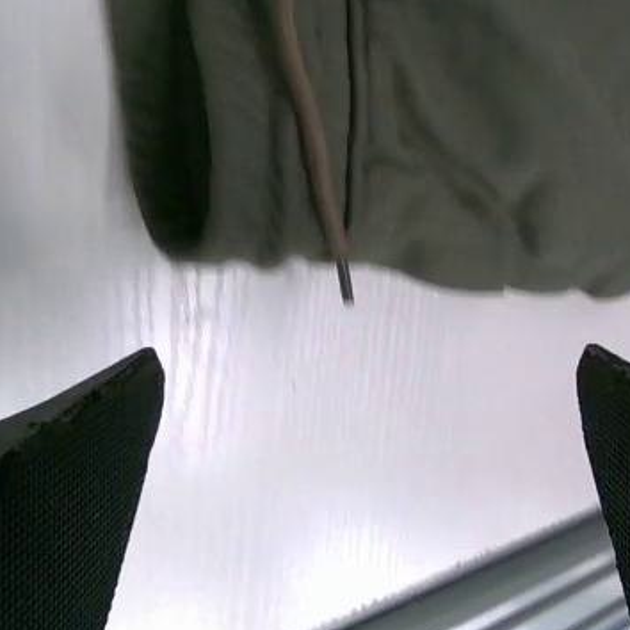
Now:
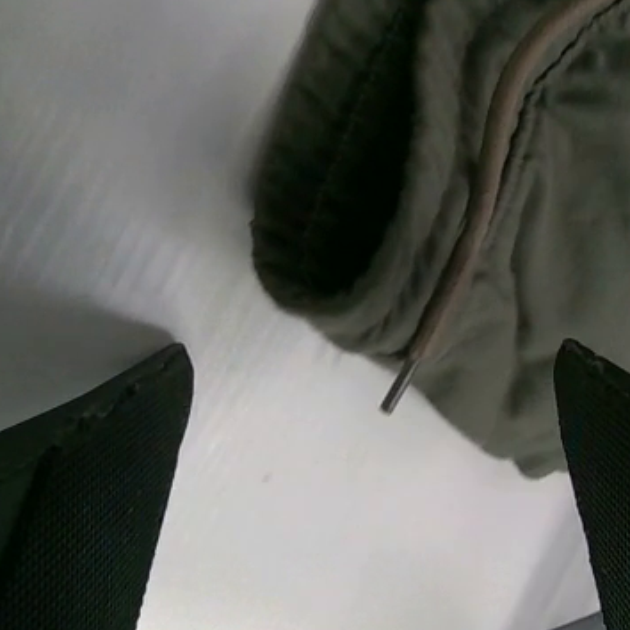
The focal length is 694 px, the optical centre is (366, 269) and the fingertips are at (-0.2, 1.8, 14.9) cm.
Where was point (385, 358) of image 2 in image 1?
[318, 260]
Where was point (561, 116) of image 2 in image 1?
out of view
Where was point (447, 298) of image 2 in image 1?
[323, 201]
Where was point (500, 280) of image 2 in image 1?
[397, 159]
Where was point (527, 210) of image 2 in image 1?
[400, 85]
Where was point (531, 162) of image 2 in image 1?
[375, 45]
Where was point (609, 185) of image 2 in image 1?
[475, 25]
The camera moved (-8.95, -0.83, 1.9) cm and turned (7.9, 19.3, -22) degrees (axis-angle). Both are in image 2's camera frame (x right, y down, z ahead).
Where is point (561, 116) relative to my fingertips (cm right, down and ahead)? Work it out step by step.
In image 1: out of view, so can't triangulate
Depth by eye ~ 19.8 cm
Right of the camera = (x - centre x) * depth / focal length = (561 - 366) * 19.8 / 694 = 5.6 cm
Down from the camera = (y - centre y) * depth / focal length = (116 - 269) * 19.8 / 694 = -4.4 cm
From the fingertips = (right, down, depth) - fingertips = (5.6, -4.4, 19.8) - (-0.2, 1.8, 14.9) = (5.8, -6.2, 4.9) cm
Between the fingers? no
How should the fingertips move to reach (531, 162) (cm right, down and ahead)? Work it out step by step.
In image 1: (375, 45)
Lens distortion: small
Without the rotation = (375, 45) rotated by (-7.9, -19.3, 22) degrees = (210, 114)
Parallax in x = 210 - 531 = -321 px
Pixels from centre = 210 - 366 = -156 px
Depth = (focal length * move right - pixels from centre * move ahead) / parallax = (694 * (-8.95) - (-156) * 1.9) / (-321) = (-6211.3 - (-296.4)) / (-321) = -5914.9 / (-321) = 18.4 cm
Right of the camera = (x - centre x) * depth / focal length = (531 - 366) * 18.4 / 694 = 4.4 cm
Down from the camera = (y - centre y) * depth / focal length = (162 - 269) * 18.4 / 694 = -2.8 cm
From the fingertips = (right, down, depth) - fingertips = (4.4, -2.8, 18.4) - (-0.2, 1.8, 14.9) = (4.6, -4.6, 3.5) cm
Between the fingers? no
